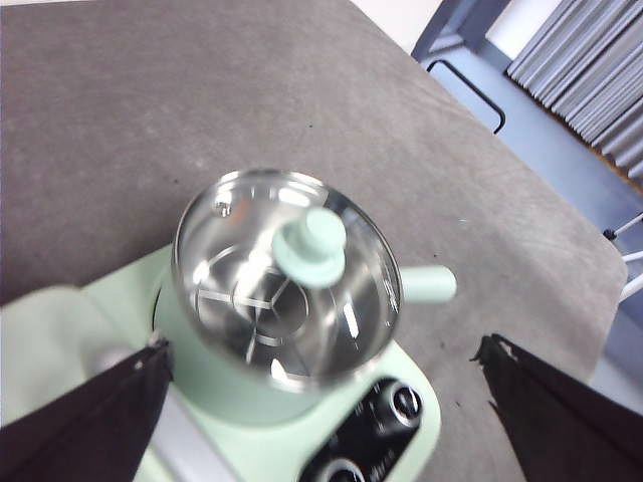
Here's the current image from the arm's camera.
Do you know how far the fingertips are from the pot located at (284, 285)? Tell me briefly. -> Looks like 17.9 cm.
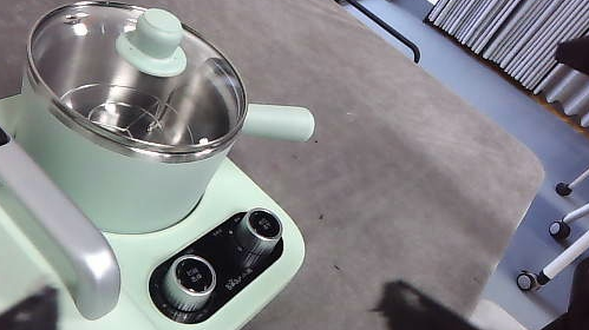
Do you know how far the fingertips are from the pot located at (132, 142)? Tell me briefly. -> Looks like 21.5 cm.
